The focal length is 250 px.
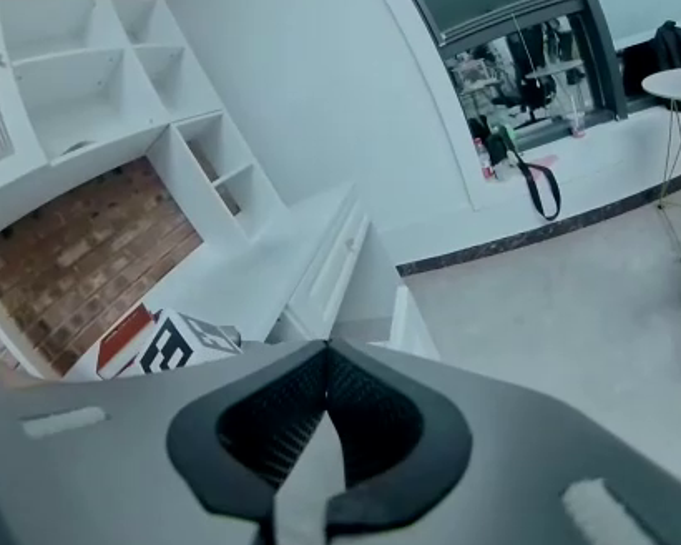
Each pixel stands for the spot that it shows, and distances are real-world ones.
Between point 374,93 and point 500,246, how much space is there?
982 mm

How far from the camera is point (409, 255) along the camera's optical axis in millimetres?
1393

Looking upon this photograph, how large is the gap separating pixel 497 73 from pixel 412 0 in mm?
639

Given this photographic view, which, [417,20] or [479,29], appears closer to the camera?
[417,20]

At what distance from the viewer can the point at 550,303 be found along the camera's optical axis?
88.7 cm

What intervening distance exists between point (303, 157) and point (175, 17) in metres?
1.096

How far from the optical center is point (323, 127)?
102.5 cm

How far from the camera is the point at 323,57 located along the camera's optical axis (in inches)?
32.00

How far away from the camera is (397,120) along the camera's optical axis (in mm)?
931

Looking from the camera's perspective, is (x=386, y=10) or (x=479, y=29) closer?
(x=386, y=10)

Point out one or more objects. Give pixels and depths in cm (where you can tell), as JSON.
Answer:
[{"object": "rough red brick wall", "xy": [95, 253]}, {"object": "red book", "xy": [128, 336], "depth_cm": 45.8}]

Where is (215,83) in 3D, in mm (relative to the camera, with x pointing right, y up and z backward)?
(-658, 950, -973)

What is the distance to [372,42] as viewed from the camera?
736 mm

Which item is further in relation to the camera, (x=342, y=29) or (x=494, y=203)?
(x=494, y=203)

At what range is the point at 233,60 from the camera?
2.881ft

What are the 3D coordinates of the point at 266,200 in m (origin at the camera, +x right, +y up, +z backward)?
(-0.320, 0.304, -1.018)

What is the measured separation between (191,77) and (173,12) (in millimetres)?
650

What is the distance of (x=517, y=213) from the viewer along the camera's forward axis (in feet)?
3.463
